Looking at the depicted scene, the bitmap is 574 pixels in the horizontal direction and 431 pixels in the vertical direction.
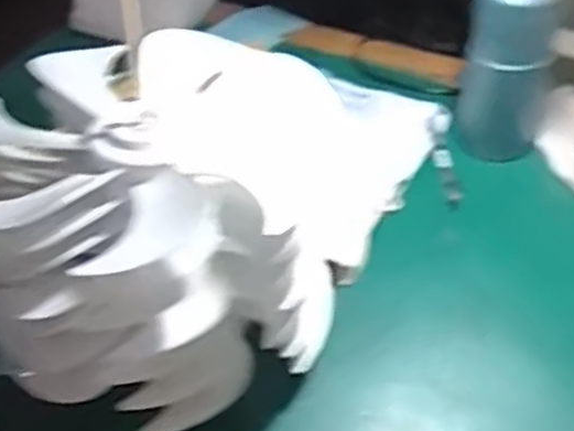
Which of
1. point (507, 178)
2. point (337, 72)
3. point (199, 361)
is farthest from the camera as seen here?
point (337, 72)

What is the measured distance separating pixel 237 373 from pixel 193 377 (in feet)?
0.10

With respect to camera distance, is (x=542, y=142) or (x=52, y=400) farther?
(x=542, y=142)

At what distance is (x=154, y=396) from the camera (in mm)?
546

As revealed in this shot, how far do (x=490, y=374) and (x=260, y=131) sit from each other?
0.905 ft

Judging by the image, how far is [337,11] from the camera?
1.36 metres

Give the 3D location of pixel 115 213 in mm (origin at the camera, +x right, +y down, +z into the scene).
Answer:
(-121, -2, 543)

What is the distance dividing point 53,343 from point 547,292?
42.4 cm

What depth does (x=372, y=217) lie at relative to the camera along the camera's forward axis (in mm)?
726

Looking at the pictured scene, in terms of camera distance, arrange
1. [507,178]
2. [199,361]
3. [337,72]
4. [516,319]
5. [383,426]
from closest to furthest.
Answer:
[199,361]
[383,426]
[516,319]
[507,178]
[337,72]

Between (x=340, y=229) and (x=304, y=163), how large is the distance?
0.07 m

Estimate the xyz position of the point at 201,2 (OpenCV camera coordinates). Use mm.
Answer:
(-113, -280, 1019)

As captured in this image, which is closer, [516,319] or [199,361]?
[199,361]

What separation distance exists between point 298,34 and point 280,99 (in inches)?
15.11

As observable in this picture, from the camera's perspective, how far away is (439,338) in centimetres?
67.1

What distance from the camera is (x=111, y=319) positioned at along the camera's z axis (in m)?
0.49

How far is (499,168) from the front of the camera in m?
0.79

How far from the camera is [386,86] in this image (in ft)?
3.07

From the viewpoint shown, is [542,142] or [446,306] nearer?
[446,306]

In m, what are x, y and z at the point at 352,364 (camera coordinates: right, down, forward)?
(0.054, 0.123, 0.652)

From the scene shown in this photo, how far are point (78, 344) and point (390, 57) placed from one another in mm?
578

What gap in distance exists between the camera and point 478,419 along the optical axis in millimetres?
623

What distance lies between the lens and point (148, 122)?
556 millimetres
